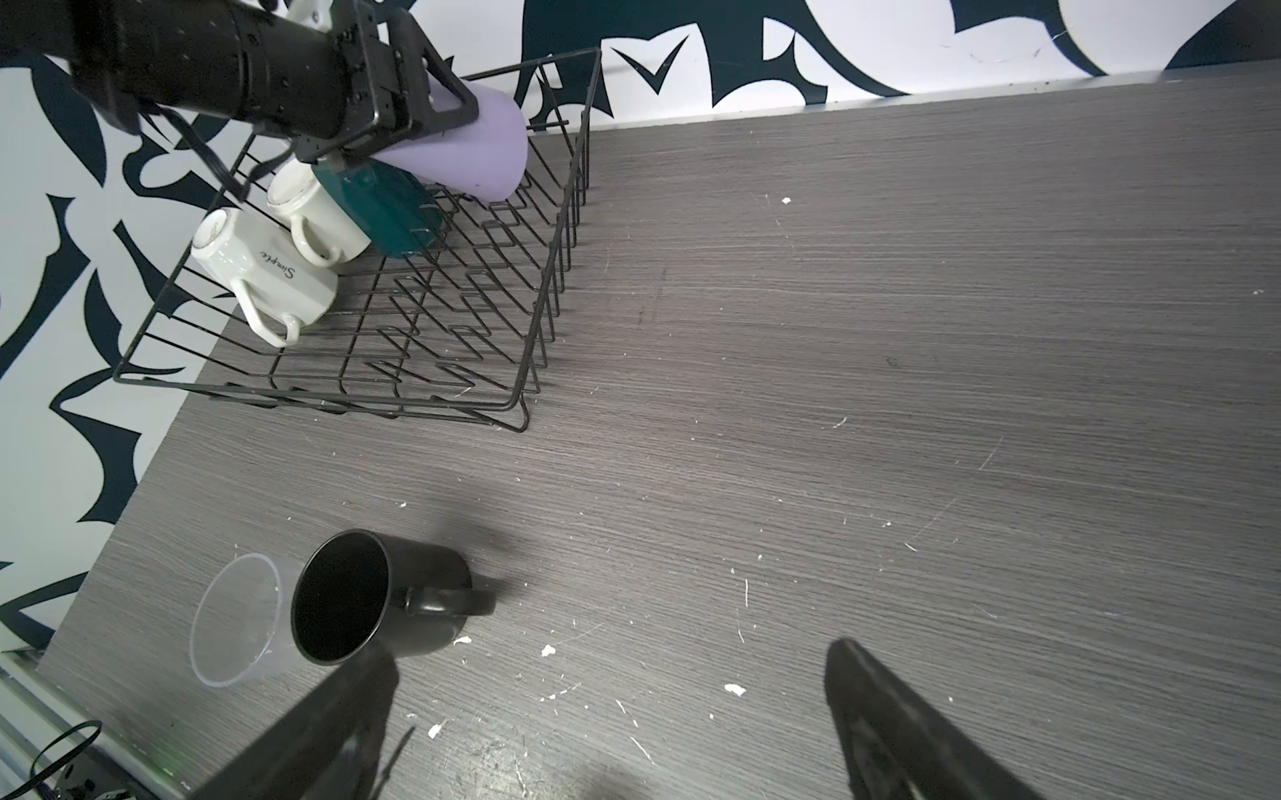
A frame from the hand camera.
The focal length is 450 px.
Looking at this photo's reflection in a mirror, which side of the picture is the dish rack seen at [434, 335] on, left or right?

right

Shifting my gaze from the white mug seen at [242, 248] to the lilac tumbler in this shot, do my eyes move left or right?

right

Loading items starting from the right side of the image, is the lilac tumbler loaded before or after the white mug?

before

